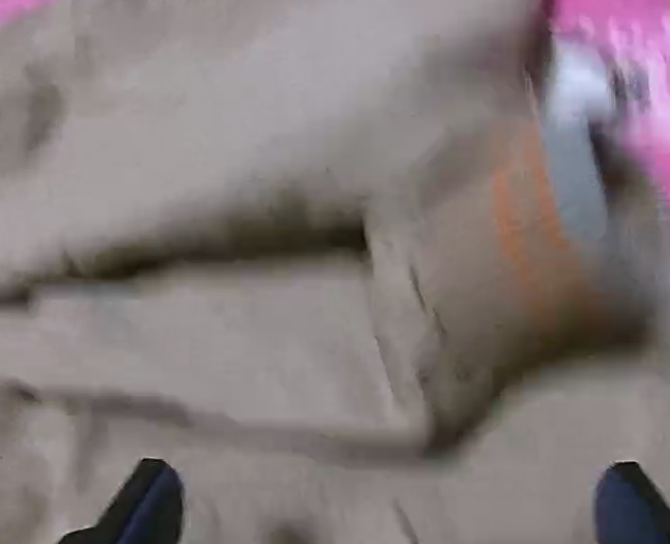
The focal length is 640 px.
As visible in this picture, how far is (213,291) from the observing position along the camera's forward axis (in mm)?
210

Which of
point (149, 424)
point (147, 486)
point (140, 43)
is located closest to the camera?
point (147, 486)

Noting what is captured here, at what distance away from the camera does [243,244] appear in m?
0.21

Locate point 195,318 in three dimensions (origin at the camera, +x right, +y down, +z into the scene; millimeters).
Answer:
(-45, 15, 203)

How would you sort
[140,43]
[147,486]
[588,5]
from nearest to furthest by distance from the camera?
[147,486]
[588,5]
[140,43]

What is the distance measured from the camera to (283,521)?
5.82 inches

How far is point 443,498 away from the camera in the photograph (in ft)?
0.46

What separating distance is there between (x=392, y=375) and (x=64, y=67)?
283 mm

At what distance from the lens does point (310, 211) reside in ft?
0.67

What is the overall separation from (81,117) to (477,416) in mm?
247

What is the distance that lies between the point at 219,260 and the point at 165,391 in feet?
0.18

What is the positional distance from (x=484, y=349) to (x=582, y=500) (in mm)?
44

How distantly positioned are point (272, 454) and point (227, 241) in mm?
80

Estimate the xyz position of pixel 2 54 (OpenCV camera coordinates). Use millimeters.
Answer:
(-225, -147, 370)

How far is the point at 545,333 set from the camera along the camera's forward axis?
0.15m

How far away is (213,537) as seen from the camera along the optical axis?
5.88 inches

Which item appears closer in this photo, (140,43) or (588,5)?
(588,5)

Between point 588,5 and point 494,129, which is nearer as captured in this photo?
point 494,129

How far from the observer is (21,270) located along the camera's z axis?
242 millimetres

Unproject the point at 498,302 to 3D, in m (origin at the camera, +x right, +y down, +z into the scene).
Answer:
(0.039, 0.007, 0.151)

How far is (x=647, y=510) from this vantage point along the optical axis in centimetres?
8.7

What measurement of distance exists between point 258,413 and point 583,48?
0.19 m

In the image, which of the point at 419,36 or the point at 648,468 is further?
the point at 419,36
